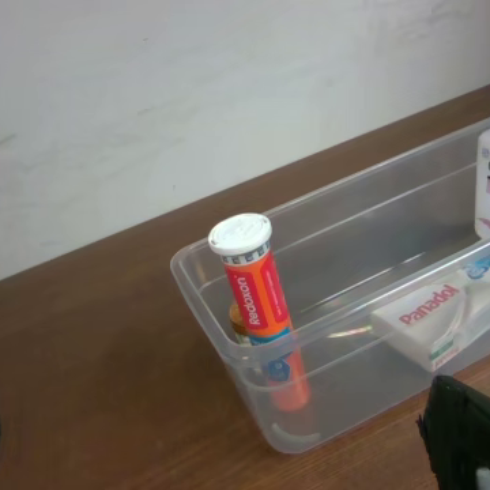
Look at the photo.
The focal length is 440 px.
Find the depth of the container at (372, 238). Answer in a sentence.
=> I'd say 14.3in.
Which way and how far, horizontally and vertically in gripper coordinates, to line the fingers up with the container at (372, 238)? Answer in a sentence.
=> Move the gripper 5.1in right and 3.3in down.
